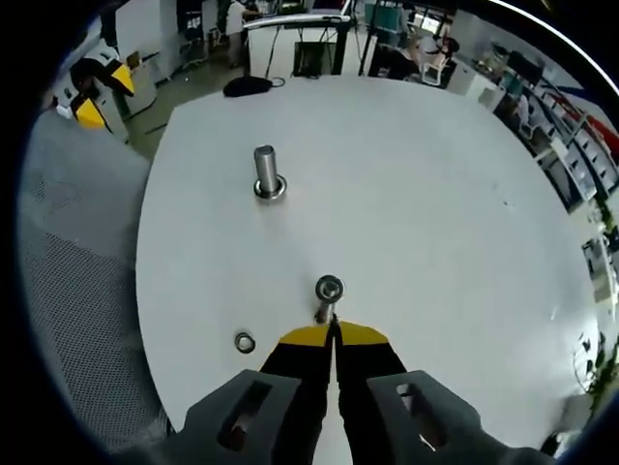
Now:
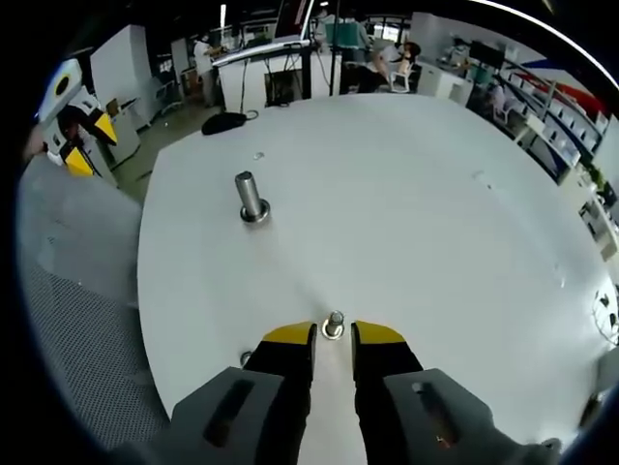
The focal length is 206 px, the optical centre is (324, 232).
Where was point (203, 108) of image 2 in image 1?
[227, 67]
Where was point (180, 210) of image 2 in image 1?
[190, 174]
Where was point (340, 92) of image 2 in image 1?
[370, 73]
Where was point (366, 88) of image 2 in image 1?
[396, 73]
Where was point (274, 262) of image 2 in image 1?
[282, 243]
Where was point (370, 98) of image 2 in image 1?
[400, 86]
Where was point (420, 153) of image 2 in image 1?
[445, 154]
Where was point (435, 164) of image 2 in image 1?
[458, 168]
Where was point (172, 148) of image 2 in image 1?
[190, 106]
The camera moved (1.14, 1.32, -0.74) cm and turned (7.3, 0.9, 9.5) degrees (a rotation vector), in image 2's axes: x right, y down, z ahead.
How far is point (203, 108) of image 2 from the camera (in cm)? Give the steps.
Same point in image 1: (227, 67)
Lens distortion: too large to triangulate
Estimated depth ≈ 261.5 cm
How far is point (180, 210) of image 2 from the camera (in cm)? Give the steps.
Same point in image 1: (190, 174)
Lens distortion: too large to triangulate
Estimated depth ≈ 24.2 cm
